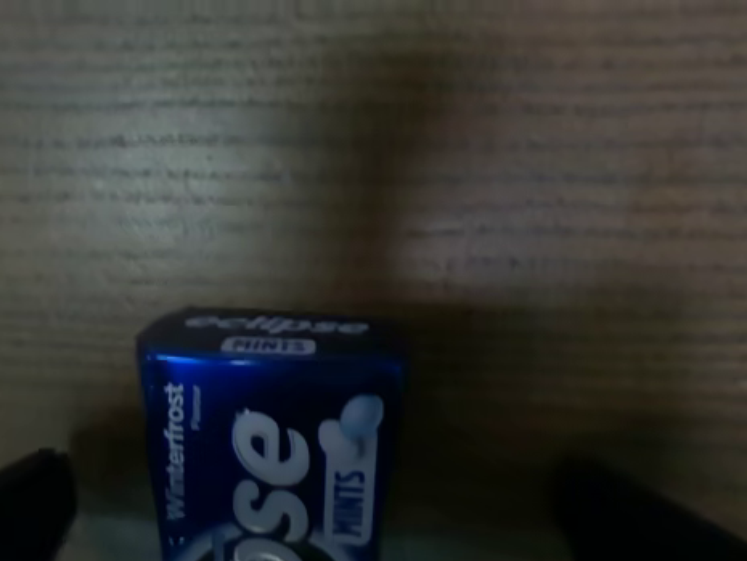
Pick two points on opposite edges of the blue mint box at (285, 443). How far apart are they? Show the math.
Actual size ≈ 3.6 cm
Opposite edges: (150, 443), (394, 443)
Size in pixels = 394 - 150 = 244 px
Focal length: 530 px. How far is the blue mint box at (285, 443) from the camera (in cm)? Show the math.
Depth = focal length × actual size / size in pixels = 530 × 3.6 / 244 = 7.8 cm
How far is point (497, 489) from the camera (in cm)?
9.8
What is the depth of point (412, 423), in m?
0.096
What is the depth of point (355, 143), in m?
0.087
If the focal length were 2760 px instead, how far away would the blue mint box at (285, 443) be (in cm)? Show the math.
Depth = focal length × actual size / size in pixels = 2760 × 3.6 / 244 = 40.7 cm
